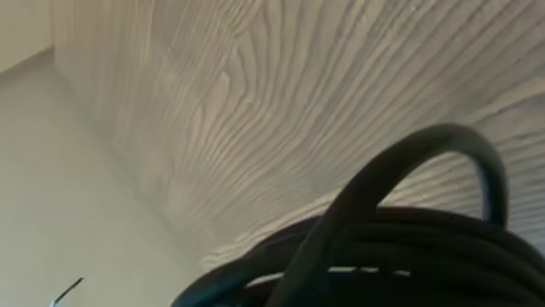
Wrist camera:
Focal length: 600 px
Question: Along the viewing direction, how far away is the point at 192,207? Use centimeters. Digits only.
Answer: 73.7

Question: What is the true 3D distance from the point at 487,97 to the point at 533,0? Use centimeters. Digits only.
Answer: 5.5

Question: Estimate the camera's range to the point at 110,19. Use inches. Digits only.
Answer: 23.1

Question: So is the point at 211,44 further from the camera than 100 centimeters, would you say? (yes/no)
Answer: No

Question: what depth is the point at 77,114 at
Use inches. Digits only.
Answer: 35.0

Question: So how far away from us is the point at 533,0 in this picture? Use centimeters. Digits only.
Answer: 23.2

